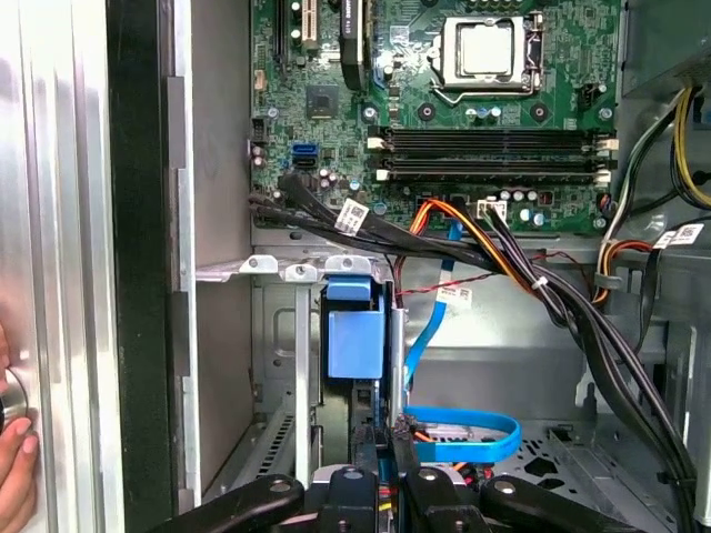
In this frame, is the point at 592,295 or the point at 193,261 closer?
the point at 193,261

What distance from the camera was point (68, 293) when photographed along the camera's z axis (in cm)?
34.1

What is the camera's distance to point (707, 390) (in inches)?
6.40

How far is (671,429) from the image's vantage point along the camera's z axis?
0.652 ft

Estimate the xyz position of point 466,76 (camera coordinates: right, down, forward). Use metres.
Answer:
(0.074, -0.130, 0.288)

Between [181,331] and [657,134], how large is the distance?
0.31m

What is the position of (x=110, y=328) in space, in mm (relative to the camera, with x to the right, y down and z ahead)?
(-191, 43, 343)

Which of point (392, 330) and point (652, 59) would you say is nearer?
point (392, 330)

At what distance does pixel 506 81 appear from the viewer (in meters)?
0.29

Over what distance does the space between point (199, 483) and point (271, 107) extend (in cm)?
23.3

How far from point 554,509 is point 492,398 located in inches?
9.57

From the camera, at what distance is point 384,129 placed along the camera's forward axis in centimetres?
28.3

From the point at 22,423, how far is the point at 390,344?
32.9 cm

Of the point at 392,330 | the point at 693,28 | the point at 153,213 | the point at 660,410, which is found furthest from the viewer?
the point at 693,28

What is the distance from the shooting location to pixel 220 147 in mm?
251

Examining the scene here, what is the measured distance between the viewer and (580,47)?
0.29 m

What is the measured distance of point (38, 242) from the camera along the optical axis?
0.34 metres

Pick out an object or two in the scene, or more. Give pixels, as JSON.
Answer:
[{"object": "blue data cable", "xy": [472, 452]}]
